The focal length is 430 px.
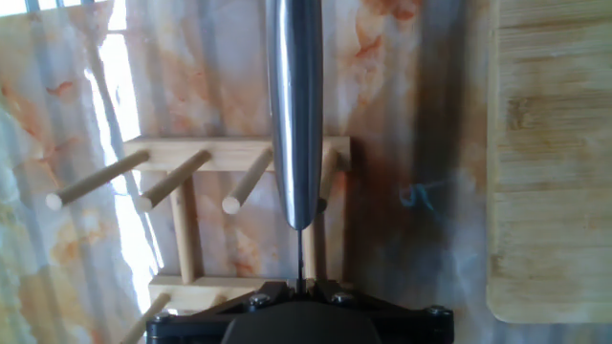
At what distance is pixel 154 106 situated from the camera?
11.99 inches

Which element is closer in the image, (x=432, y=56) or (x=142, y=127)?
(x=432, y=56)

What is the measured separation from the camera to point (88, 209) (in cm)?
33.3

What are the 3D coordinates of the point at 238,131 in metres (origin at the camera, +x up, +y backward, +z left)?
(0.026, -0.303, 0.049)

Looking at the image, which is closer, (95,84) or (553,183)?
(553,183)

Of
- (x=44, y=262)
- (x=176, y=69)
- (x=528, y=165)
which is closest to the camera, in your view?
(x=528, y=165)

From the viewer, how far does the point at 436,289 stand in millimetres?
321

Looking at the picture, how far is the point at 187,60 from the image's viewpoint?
293mm

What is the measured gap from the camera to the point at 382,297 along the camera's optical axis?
1.076ft

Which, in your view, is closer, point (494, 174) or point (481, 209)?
point (494, 174)

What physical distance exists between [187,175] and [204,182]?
2.25 inches

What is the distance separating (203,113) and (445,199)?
7.05 inches

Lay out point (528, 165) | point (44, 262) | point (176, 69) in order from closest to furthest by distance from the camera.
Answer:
point (528, 165)
point (176, 69)
point (44, 262)

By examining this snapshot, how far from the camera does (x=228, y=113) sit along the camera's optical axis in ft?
0.985

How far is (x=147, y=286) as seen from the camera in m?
0.348

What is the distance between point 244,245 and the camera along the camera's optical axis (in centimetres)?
32.8

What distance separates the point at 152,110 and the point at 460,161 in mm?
216

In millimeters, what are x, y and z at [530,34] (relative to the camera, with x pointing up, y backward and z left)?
(77, -251, -128)

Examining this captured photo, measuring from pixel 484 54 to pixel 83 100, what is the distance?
273mm

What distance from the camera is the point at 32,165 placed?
32.7cm

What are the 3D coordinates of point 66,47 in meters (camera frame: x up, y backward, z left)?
(0.083, -0.299, 0.167)

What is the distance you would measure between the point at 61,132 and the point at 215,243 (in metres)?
0.138

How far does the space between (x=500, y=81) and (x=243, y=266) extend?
22.1cm
